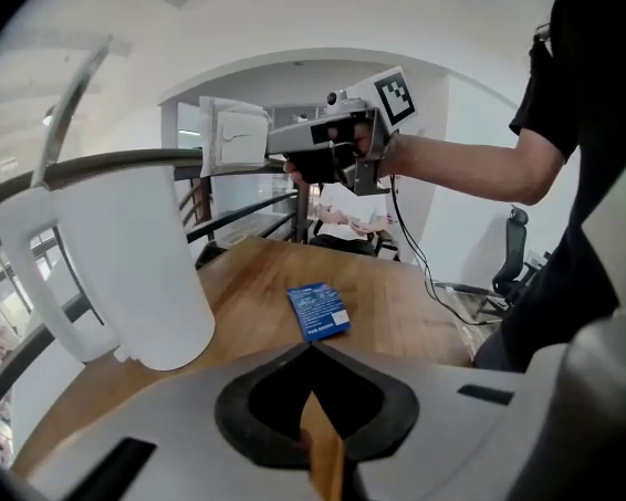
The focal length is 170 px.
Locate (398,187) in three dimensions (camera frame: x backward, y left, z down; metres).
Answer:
(-2.195, -1.235, -0.913)

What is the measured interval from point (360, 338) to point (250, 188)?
4.18m

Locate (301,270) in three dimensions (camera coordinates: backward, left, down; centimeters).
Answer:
(-41.0, 2.9, 5.0)

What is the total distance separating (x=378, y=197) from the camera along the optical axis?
116.8 centimetres

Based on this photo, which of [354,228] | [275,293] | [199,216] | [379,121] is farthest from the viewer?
[199,216]

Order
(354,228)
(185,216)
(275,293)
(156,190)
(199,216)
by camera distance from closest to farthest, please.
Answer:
(156,190) → (275,293) → (354,228) → (185,216) → (199,216)

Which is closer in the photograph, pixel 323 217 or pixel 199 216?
pixel 323 217

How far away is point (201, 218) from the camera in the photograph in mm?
2021

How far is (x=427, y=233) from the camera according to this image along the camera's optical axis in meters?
1.56

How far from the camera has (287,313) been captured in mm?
282

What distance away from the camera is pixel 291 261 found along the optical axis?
44.6 cm

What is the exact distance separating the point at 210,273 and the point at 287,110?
385.4cm

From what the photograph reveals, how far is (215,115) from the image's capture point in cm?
9.9

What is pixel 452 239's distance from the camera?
1496 millimetres

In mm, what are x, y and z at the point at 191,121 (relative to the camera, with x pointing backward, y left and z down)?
(-2504, 2496, -2757)

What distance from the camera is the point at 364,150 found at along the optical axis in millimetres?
168

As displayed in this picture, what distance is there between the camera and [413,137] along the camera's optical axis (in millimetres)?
182

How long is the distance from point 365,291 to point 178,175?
52.8 cm

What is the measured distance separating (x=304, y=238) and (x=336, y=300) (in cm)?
96.2

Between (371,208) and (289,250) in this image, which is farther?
(371,208)

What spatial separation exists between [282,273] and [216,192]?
4359 mm

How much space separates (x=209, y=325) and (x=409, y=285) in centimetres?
44.6
